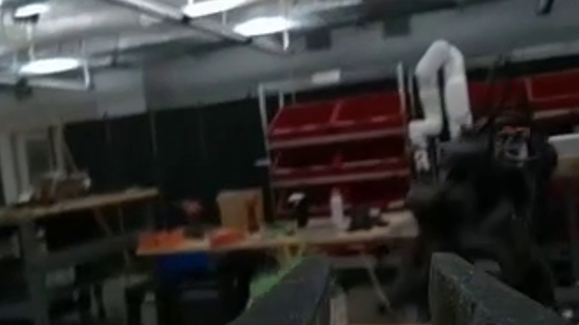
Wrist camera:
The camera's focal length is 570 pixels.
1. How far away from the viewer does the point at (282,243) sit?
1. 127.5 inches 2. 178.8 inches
1.
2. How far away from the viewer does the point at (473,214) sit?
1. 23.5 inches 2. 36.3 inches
1.
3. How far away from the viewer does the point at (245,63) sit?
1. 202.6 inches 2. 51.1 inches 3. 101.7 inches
1.
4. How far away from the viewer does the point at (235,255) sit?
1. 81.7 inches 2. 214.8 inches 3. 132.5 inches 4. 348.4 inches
3.
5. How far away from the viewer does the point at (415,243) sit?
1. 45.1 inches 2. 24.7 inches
2.
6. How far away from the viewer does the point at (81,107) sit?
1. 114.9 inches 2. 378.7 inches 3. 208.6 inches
3.
